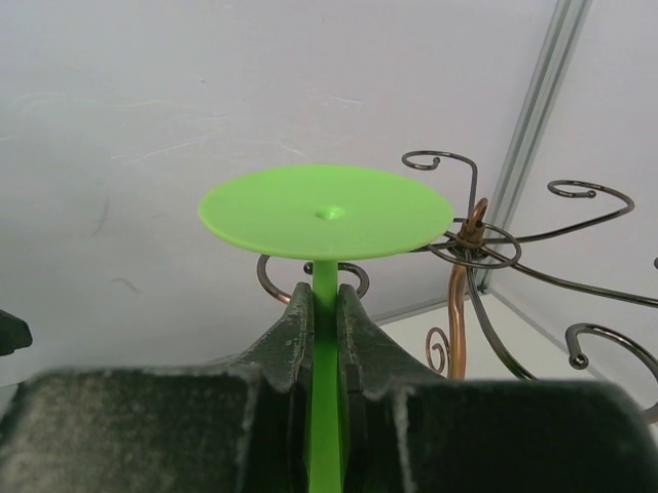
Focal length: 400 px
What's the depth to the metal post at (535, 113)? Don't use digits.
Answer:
sixty-three centimetres
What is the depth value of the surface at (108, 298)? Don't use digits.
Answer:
forty-eight centimetres
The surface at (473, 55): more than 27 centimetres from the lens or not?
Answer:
yep
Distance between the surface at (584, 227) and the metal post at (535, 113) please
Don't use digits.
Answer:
nineteen centimetres
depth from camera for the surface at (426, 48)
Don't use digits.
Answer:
fifty-one centimetres
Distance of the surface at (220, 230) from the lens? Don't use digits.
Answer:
eleven centimetres
